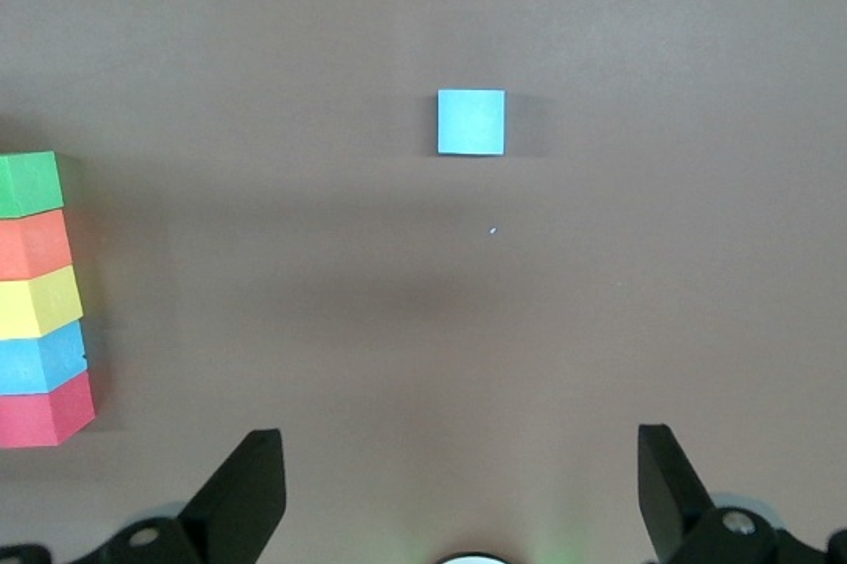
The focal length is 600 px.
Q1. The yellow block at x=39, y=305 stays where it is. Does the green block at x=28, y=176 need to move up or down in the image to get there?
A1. down

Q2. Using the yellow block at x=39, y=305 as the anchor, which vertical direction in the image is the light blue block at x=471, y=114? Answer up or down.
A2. up

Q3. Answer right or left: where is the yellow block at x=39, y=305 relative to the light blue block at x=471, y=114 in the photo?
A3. left

